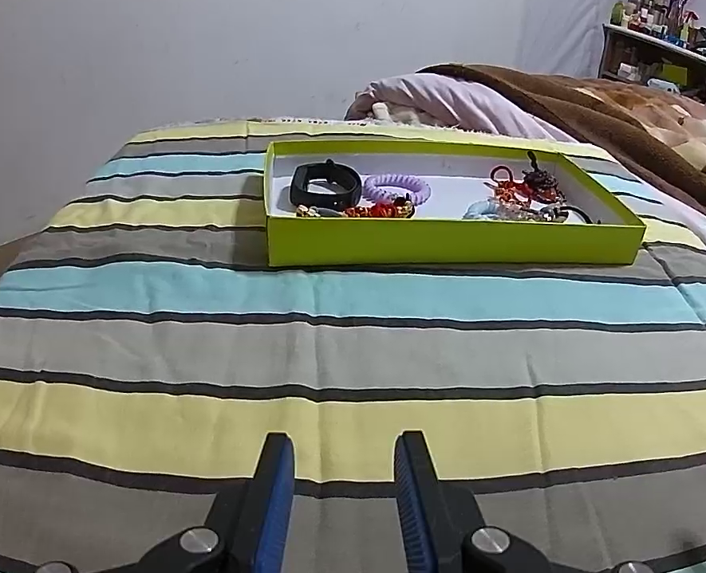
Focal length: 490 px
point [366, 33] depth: 141.7 centimetres
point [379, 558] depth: 15.5 centimetres
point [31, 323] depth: 24.3 centimetres
